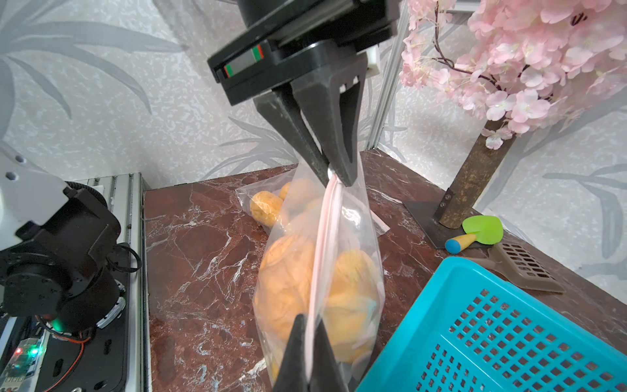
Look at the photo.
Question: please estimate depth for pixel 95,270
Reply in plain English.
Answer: Close to 21.3 centimetres.

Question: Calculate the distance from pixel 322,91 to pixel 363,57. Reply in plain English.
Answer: About 5.1 centimetres apart.

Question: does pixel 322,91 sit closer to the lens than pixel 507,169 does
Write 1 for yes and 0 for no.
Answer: 1

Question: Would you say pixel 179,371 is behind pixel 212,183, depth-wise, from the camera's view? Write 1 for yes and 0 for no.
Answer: 0

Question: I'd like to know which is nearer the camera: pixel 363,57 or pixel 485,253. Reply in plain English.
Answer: Looks like pixel 363,57.

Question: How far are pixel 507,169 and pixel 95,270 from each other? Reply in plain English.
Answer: It comes to 76.0 centimetres.

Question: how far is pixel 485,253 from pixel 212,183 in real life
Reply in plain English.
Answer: Estimated: 60.4 centimetres.

